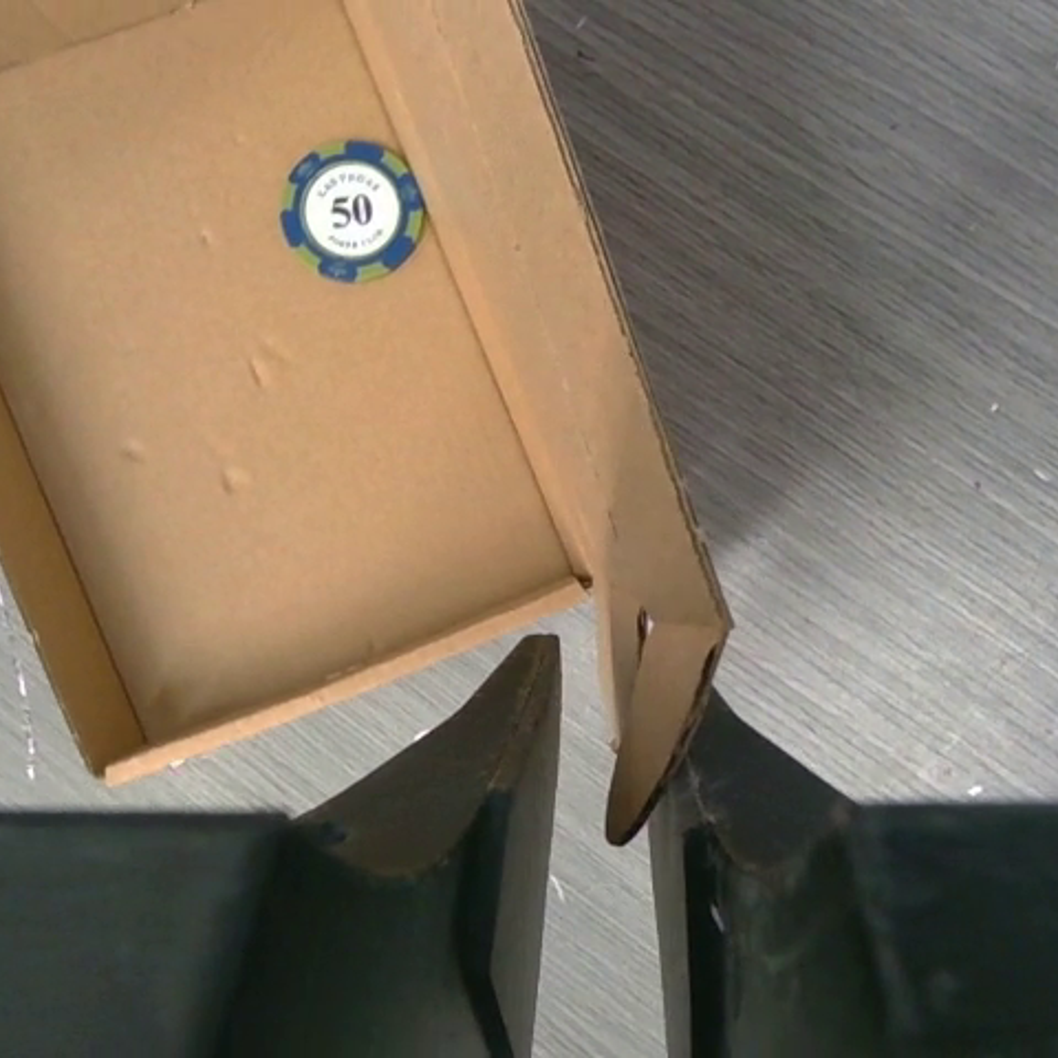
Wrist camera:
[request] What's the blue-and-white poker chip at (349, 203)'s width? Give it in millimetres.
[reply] 37 mm
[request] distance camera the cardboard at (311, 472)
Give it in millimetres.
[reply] It's roughly 253 mm from the lens.
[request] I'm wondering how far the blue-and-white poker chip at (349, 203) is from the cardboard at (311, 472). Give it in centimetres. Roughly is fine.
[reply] It's about 7 cm.
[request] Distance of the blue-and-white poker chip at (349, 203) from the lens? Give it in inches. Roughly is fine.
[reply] It's 10 in away.
